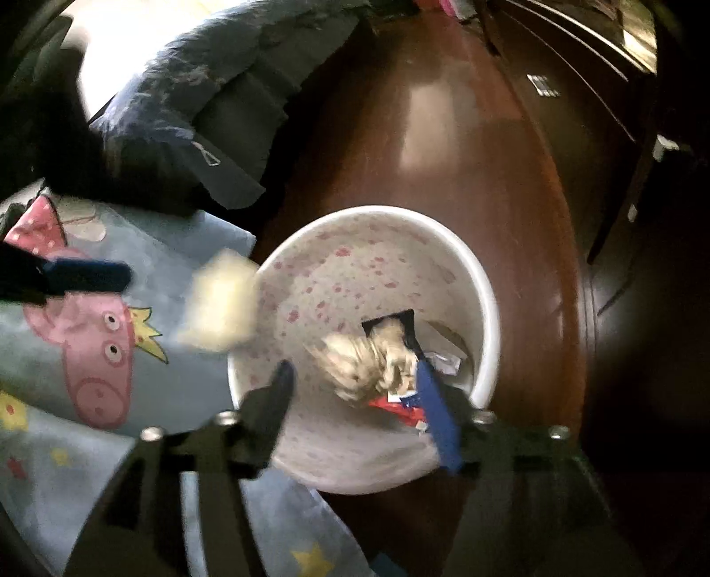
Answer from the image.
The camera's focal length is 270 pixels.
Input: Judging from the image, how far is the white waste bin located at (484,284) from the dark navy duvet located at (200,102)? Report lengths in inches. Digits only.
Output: 22.9
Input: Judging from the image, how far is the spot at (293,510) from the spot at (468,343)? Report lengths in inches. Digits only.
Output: 11.3
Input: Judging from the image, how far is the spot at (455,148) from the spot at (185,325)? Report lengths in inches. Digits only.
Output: 24.2
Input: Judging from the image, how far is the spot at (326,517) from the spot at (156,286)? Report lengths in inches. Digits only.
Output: 11.4
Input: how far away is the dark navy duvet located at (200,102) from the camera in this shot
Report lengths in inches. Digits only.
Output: 14.7
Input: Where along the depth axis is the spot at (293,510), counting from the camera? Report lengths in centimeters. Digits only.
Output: 17.9
